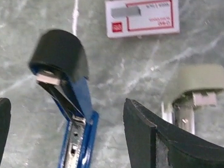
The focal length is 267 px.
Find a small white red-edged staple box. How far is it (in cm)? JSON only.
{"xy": [141, 16], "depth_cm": 25.8}
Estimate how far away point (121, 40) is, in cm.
27.9
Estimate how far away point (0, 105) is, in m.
0.136
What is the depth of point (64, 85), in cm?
15.5
